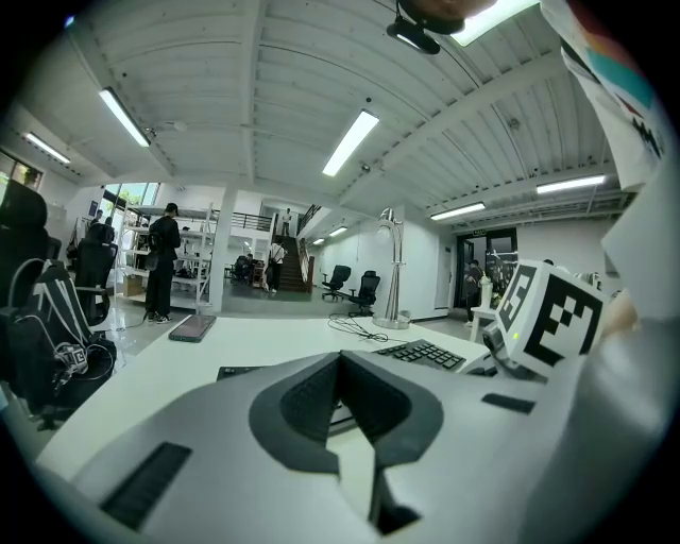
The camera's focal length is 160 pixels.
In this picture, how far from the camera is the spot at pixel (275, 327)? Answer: about 0.42 meters
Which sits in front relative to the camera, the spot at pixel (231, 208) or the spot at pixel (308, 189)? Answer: the spot at pixel (231, 208)
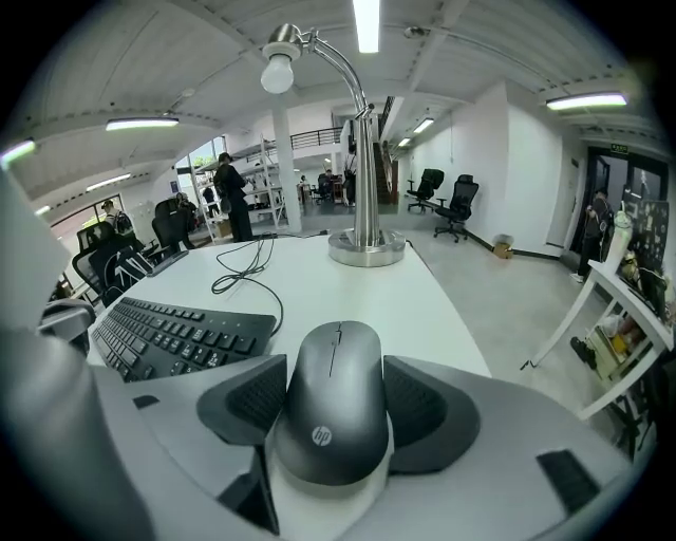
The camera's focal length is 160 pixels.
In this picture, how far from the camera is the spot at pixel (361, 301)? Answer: about 0.21 meters
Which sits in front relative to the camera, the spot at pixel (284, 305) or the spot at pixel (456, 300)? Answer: the spot at pixel (284, 305)
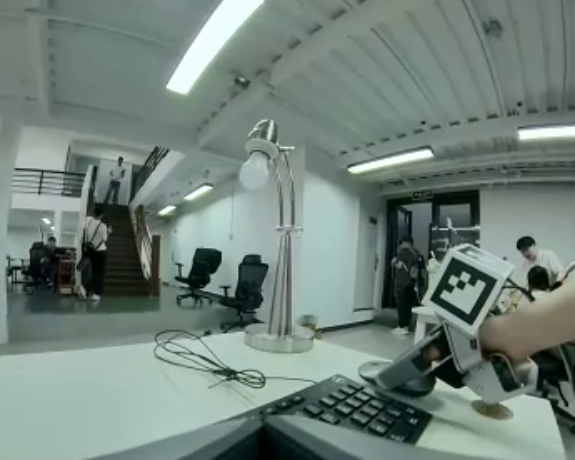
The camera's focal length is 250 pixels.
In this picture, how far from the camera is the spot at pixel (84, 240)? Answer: about 3.50 meters
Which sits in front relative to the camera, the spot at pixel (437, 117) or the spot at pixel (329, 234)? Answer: the spot at pixel (437, 117)
